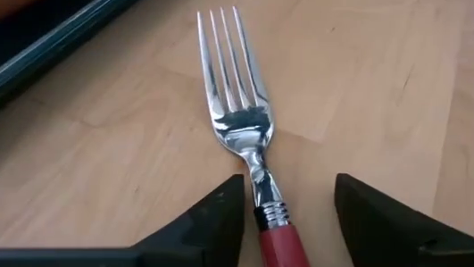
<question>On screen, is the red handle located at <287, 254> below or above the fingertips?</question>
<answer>Below</answer>
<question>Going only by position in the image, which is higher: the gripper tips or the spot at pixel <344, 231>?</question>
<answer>The gripper tips</answer>
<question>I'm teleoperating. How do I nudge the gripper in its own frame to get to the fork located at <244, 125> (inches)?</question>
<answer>Left: 0.7 inches, then up: 0.8 inches, then forward: 0.7 inches</answer>
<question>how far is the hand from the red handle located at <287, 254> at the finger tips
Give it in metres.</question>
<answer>About 0.026 metres</answer>
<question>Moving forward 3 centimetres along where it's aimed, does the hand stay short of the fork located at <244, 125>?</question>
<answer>No</answer>
